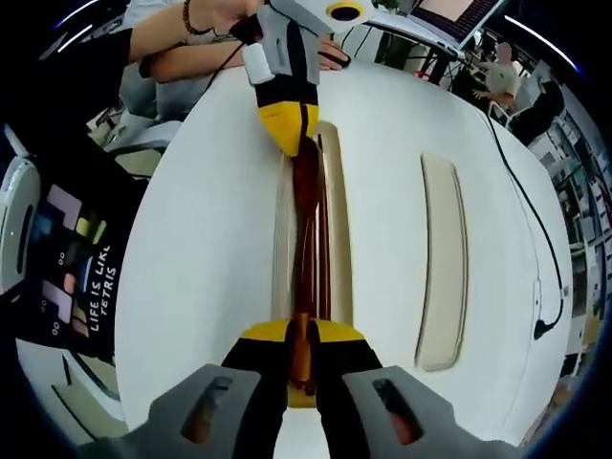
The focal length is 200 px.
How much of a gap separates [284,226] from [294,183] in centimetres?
3.7

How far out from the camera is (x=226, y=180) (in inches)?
6.83

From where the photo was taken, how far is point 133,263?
13.9 centimetres

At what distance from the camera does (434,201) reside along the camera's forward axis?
0.590 ft

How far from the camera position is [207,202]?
16.5 centimetres

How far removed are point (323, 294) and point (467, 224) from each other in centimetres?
18.2

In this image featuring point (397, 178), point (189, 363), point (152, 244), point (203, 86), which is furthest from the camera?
point (203, 86)

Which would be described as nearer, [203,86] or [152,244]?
[152,244]

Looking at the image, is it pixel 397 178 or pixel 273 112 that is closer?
pixel 273 112

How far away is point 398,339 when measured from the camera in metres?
0.133

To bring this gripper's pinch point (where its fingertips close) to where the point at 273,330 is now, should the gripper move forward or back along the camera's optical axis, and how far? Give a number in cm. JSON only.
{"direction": "back", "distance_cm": 3.6}

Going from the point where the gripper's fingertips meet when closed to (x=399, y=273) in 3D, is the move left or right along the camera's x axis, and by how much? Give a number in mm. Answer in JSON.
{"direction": "right", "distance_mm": 68}

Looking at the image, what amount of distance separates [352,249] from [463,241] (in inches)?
5.14

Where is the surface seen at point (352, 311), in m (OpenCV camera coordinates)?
(0.036, 0.062, 0.140)

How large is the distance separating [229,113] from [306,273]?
21.2 centimetres

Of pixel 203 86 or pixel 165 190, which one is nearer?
pixel 165 190

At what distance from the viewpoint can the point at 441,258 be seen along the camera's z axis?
15.8 cm

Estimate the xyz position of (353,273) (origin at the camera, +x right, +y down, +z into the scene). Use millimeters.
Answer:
(38, 35, 151)

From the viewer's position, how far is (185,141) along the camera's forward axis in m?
0.191

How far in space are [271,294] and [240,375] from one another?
8.6 cm

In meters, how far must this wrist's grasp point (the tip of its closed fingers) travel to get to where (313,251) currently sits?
0.044

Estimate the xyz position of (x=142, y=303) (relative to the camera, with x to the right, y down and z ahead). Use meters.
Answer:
(-0.145, 0.067, 0.128)

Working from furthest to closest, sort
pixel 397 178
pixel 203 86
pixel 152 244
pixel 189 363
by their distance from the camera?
pixel 203 86
pixel 397 178
pixel 152 244
pixel 189 363

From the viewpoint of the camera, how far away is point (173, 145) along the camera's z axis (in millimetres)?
189

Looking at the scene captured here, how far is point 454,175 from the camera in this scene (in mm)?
195

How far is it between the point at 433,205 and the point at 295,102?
0.165m

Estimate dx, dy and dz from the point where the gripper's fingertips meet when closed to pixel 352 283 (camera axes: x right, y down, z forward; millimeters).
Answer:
(26, -14, 20)
